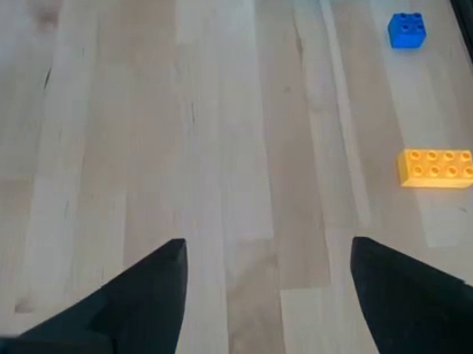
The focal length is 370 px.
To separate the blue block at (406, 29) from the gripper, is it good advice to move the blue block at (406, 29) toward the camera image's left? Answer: no
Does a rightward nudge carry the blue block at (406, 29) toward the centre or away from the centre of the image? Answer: away from the centre
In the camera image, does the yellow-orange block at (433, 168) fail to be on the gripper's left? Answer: yes
